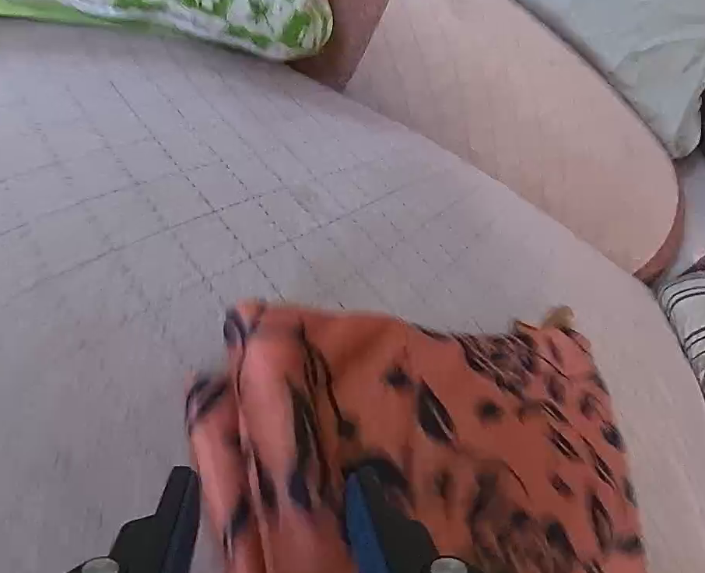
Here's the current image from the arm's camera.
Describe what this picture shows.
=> A folded orange cloth with dark markings lies on a pale, grid-stitched padded surface in front of two dark gripper fingers, with cushions or pillows around the edges.
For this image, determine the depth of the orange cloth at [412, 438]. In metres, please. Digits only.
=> 0.177
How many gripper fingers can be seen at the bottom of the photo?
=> Two fingers.
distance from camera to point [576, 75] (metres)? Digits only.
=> 0.580
